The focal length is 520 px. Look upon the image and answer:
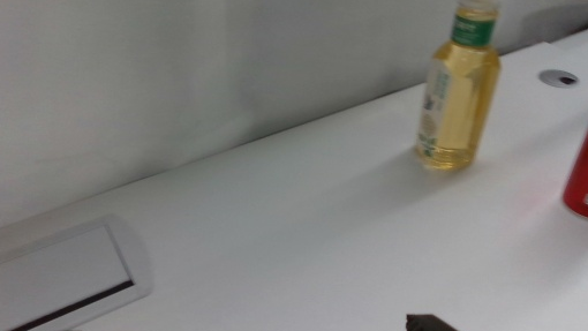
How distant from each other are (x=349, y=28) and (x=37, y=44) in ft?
1.154

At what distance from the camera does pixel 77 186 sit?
528 millimetres

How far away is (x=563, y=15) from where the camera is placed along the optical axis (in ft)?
2.802

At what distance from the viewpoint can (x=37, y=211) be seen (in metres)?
0.517

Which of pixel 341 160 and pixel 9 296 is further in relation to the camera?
pixel 341 160

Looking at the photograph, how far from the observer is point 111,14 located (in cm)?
44.5

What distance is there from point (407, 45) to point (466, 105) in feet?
0.661

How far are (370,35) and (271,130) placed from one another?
17.2cm

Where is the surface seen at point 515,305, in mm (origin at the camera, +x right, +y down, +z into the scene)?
(176, 111, 425)

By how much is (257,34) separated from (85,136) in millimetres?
205

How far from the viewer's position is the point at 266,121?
24.83 inches

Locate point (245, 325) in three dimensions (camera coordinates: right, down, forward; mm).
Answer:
(-39, 128, 418)

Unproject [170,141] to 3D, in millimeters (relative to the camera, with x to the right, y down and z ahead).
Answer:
(-135, -26, 563)

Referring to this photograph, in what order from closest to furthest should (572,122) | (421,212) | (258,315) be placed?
1. (258,315)
2. (421,212)
3. (572,122)

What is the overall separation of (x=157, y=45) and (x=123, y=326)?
0.834ft

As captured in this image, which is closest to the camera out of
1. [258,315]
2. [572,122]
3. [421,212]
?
[258,315]

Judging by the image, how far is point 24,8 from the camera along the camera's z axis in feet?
1.327

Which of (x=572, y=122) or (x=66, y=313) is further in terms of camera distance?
(x=572, y=122)

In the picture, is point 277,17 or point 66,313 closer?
point 66,313

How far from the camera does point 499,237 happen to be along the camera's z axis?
47.5cm

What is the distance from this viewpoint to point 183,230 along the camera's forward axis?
1.611 ft

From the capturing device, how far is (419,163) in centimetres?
54.8

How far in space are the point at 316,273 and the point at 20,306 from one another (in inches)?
9.90
